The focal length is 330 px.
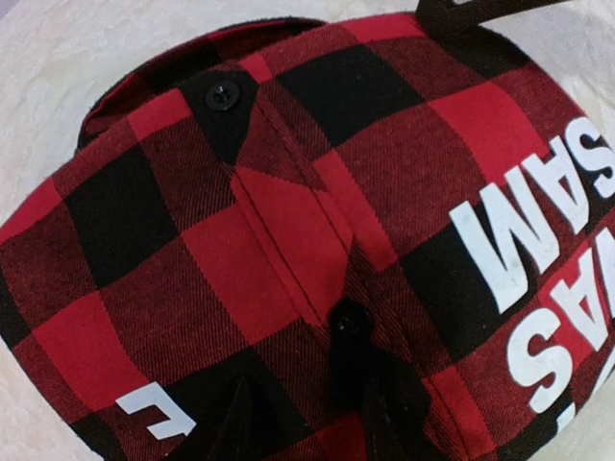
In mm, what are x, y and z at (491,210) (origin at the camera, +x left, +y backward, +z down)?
(-57, -90, -5)

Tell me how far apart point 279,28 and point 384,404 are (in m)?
0.17

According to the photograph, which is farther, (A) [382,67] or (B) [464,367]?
(A) [382,67]

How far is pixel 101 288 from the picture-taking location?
9.2 centimetres

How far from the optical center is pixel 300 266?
8.7 centimetres

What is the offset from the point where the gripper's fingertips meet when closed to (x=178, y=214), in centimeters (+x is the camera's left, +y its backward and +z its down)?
(3.8, 0.0, -5.6)

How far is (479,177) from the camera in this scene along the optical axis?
0.09 m

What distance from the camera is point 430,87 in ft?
0.34

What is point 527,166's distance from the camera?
0.10 metres

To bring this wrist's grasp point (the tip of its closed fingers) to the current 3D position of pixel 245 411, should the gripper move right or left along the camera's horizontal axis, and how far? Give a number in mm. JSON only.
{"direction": "left", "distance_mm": 17}

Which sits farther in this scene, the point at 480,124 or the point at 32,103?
the point at 32,103

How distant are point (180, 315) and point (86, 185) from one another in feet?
0.20

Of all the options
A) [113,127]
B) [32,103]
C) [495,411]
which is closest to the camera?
[495,411]

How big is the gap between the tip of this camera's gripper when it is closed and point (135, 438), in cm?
7.0

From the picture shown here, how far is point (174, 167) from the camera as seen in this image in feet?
0.32

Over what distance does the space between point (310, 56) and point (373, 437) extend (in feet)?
0.41

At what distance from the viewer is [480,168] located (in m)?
0.09

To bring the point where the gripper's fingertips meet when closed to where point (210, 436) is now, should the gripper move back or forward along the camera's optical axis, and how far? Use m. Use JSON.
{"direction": "back", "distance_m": 0.031}

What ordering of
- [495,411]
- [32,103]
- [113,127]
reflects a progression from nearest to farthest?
[495,411], [113,127], [32,103]

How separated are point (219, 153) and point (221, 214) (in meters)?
0.02

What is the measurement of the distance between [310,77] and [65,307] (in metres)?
0.12

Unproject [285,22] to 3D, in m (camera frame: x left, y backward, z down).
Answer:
(0.010, -0.142, -0.102)

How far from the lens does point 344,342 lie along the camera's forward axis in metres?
0.08

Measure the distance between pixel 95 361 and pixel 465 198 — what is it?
133mm

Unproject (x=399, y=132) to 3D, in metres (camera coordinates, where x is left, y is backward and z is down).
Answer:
(-0.029, -0.096, -0.029)

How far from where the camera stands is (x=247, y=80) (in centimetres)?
10.6
